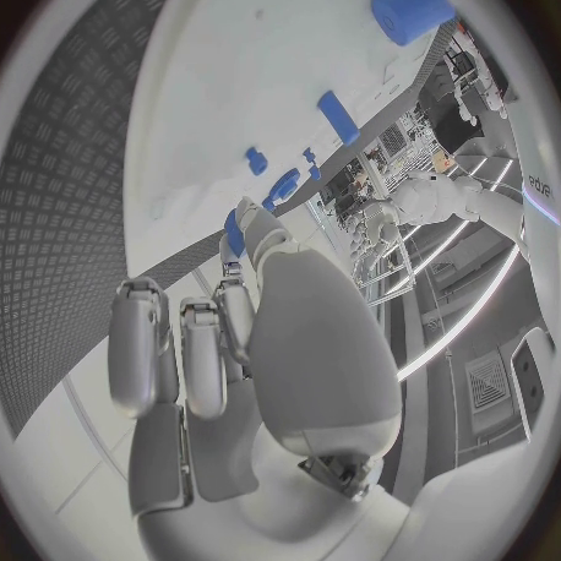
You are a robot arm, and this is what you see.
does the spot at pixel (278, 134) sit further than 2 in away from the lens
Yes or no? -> Yes
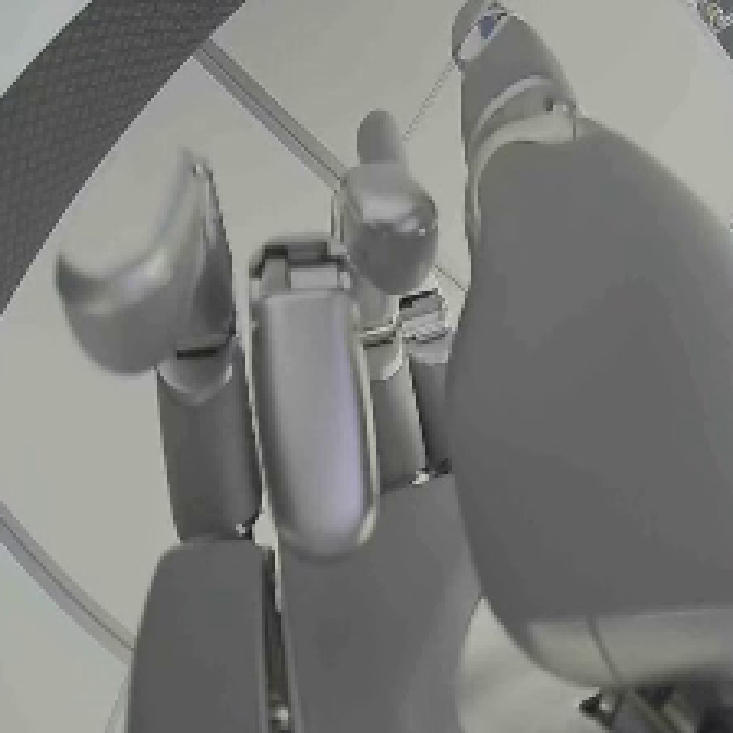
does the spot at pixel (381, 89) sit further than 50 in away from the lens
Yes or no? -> No
